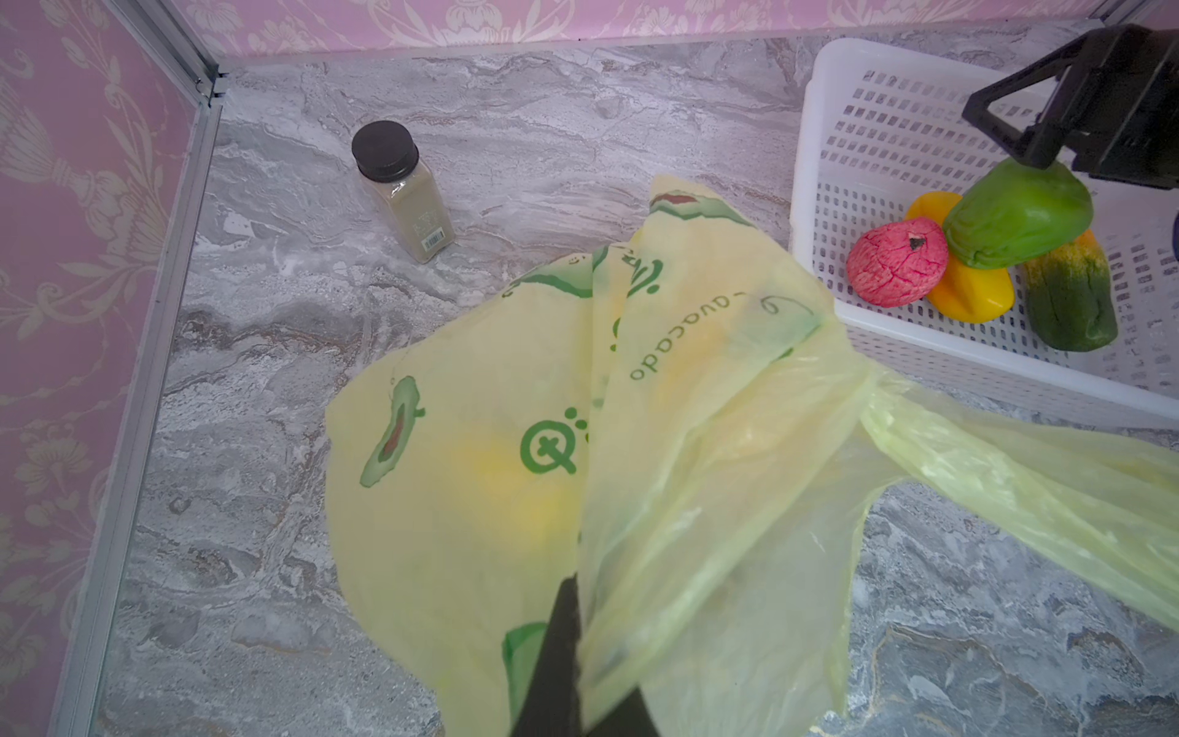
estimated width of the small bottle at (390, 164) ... 0.043 m.
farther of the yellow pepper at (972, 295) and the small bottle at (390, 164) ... The yellow pepper.
